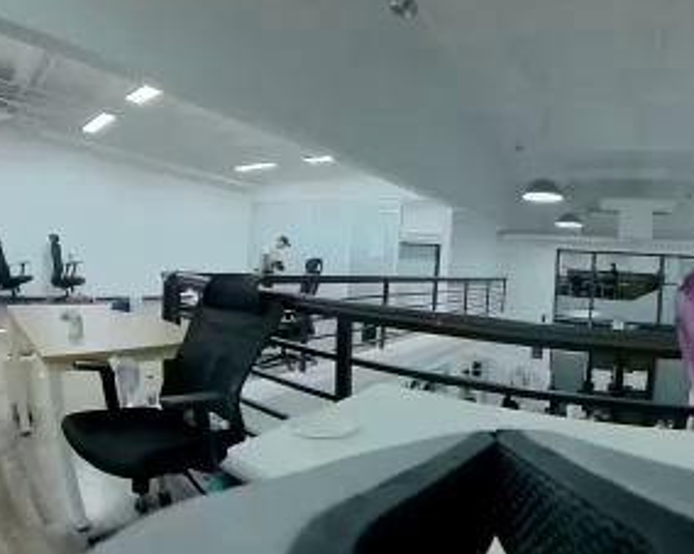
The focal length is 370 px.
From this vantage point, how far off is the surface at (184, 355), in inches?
Close to 69.1 inches.

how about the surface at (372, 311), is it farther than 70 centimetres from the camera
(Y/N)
Y.

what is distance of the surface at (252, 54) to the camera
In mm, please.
That's 2612 millimetres.

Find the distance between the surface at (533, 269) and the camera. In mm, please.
7982 millimetres or so.

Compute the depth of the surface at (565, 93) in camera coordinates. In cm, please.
It's roughly 351.6 centimetres from the lens.

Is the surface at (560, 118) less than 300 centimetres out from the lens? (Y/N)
N.

